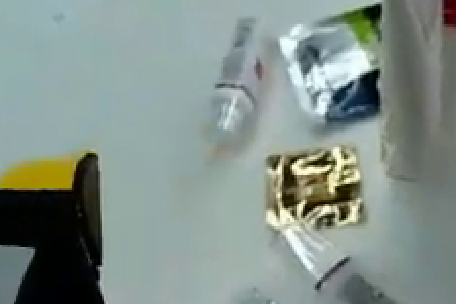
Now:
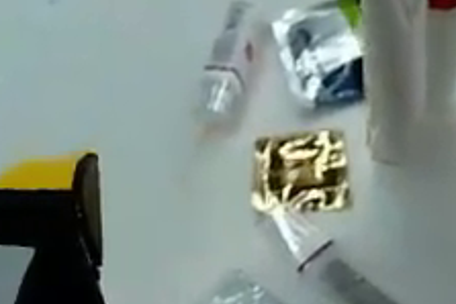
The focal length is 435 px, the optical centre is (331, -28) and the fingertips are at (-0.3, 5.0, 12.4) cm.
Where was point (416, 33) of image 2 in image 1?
[432, 51]
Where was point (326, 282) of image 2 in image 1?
[343, 299]
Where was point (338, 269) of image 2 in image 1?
[355, 285]
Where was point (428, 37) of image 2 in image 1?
[442, 54]
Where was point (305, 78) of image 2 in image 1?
[315, 94]
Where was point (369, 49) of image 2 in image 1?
[386, 68]
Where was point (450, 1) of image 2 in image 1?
out of view
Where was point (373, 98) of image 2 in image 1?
[389, 116]
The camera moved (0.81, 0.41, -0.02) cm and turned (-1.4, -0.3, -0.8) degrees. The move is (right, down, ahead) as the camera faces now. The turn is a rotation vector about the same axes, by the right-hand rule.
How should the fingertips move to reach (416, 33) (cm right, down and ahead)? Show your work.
In image 1: (432, 51)
Lens distortion: too large to triangulate
Estimated depth ≈ 19.1 cm
Right of the camera = (x − centre x) × depth / focal length = (416 − 331) × 19.1 / 435 = 3.7 cm
Down from the camera = (y − centre y) × depth / focal length = (33 − (-28)) × 19.1 / 435 = 2.7 cm
From the fingertips = (right, down, depth) − fingertips = (3.7, 2.7, 19.1) − (-0.3, 5.0, 12.4) = (4.0, -2.3, 6.7) cm
Between the fingers? no
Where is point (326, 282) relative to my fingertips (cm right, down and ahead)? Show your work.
In image 1: (343, 299)
Lens distortion: too large to triangulate
Estimated depth ≈ 18.5 cm
Right of the camera ≈ -0.3 cm
Down from the camera ≈ 16.3 cm
From the fingertips = (right, down, depth) − fingertips = (-0.3, 16.3, 18.5) − (-0.3, 5.0, 12.4) = (0.0, 11.3, 6.1) cm
Between the fingers? no
